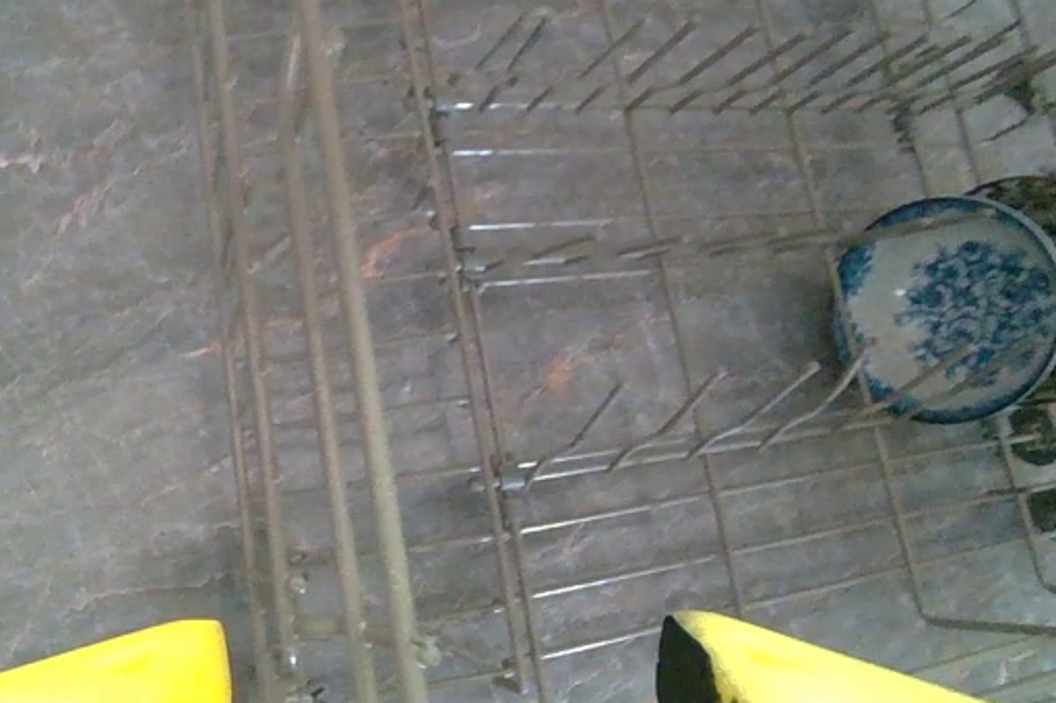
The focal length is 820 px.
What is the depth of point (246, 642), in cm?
35.1
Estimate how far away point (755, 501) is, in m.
0.442
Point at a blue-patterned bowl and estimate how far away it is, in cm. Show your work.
Location: (953, 307)
Opposite edges: (947, 423), (961, 196)
Size in pixels = √((961 - 947)² + (423 - 196)²) = 227 px
True size ≈ 12.3 cm
Depth = focal length × true size / size in pixels = 820 × 12.3 / 227 = 44.4 cm
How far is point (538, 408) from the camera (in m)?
0.418
